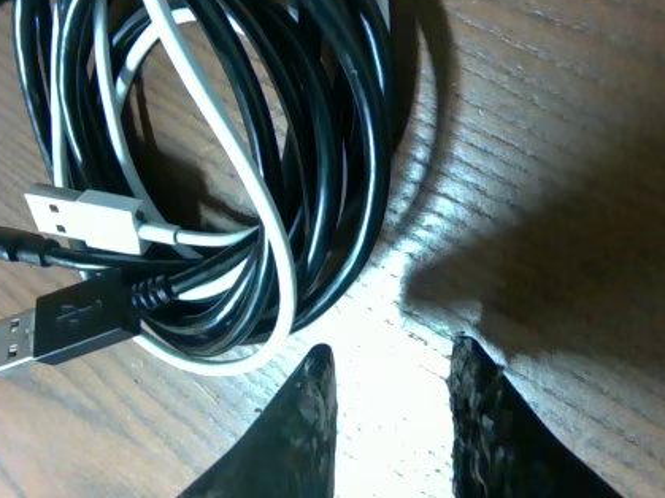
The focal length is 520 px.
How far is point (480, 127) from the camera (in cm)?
9.3
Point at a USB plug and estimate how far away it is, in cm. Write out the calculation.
Position in the image: (84, 317)
Opposite edges: (45, 295), (68, 359)
Size in pixels = √((68 − 45)² + (359 − 295)²) = 68 px
Real size ≈ 1.5 cm
Distance = focal length × real size / size in pixels = 520 × 1.5 / 68 = 11.5 cm
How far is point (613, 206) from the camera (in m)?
0.088
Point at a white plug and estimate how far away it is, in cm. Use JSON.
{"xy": [91, 218], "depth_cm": 11.0}
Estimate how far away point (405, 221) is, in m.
0.103
